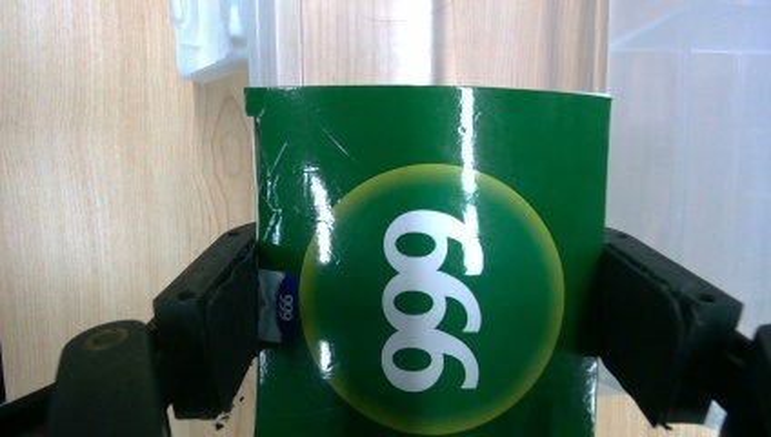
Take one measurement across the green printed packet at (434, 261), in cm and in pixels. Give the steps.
Physical span ≈ 6.9 cm
Edges: (260, 261), (597, 261)
Span in the image = 597 - 260 = 337 px
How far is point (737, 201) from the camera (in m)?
0.26
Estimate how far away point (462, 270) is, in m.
0.07
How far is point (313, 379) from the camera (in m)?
0.08
